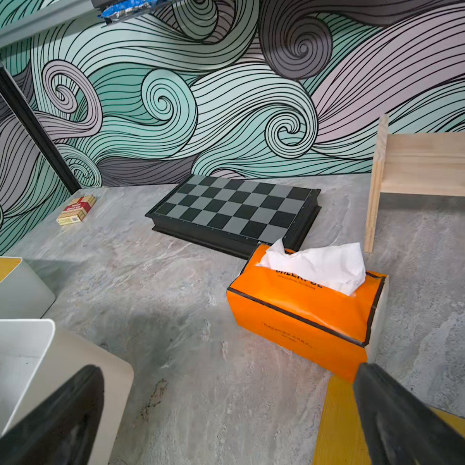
To centre the orange pack at pixel (326, 325) by trimming the frame, which side should I trim, right or left?
Answer: left
Coming at the white tissue at pixel (331, 267) from the side opposite the gripper: is that from the left or right in the image?
Answer: right
